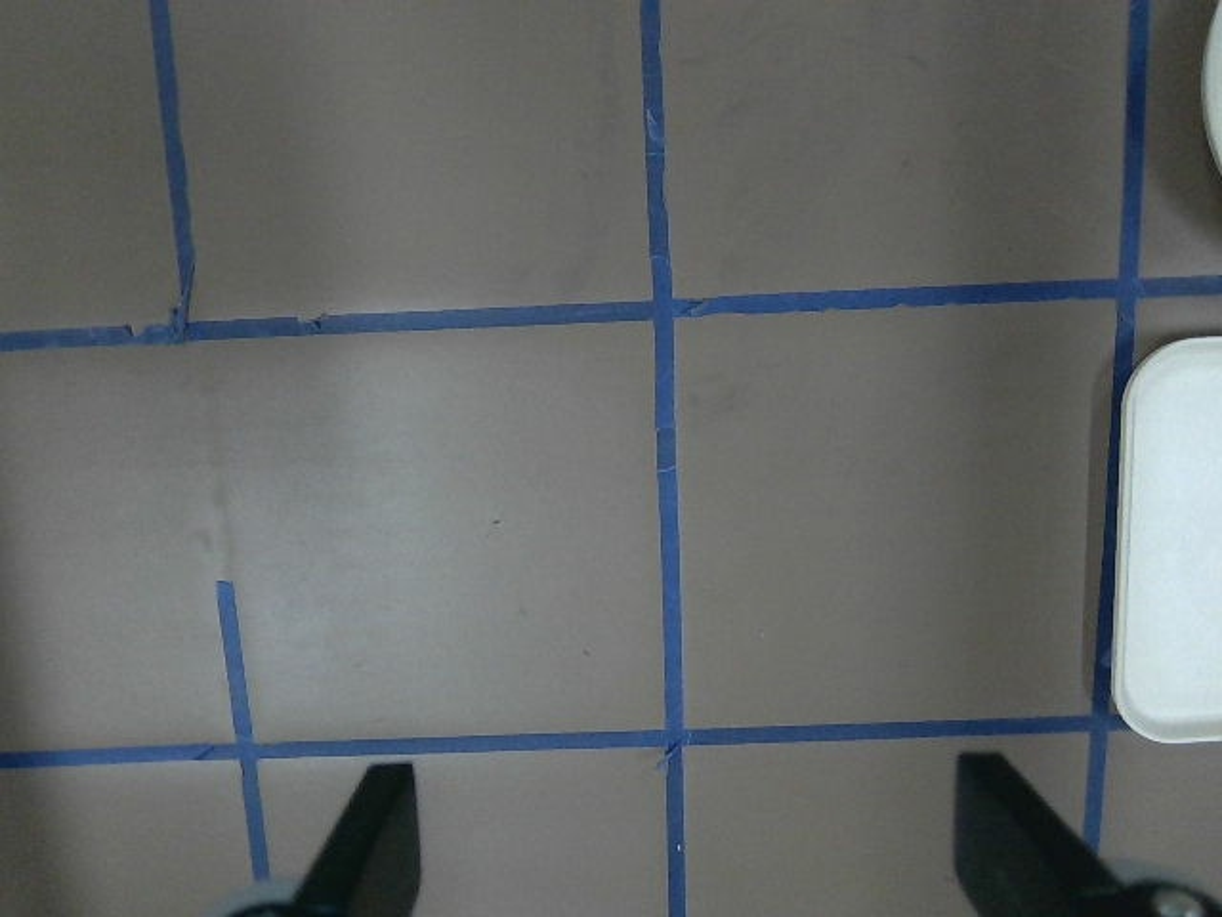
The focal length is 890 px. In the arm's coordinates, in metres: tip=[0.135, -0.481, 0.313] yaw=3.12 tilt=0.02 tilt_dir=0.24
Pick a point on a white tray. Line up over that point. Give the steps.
White tray: pixel (1169, 549)
Going straight down, the gripper lands at: (651, 496)
Offset right in the picture: about 0.279 m
Offset up in the picture: about -0.034 m
Picture right, in the arm's axes = (cos(yaw), sin(yaw)) = (cos(3.12), sin(3.12)) = (-1.000, 0.022)
Picture up, in the arm's axes = (-sin(yaw), cos(yaw)) = (-0.022, -1.000)
Move = offset right * picture right + offset up * picture up = 0.279 * (-1.000, 0.022) + (-0.034) * (-0.022, -1.000) = (-0.278, 0.040) m
Goal = tip + move = (0.135, -0.481) + (-0.278, 0.040) = (-0.143, -0.441) m
Distance to move = sqrt((-0.278)^2 + 0.040^2) = 0.281 m
Lined up before moving (within 0.02 m)? 0.281 >= 0.02, so no
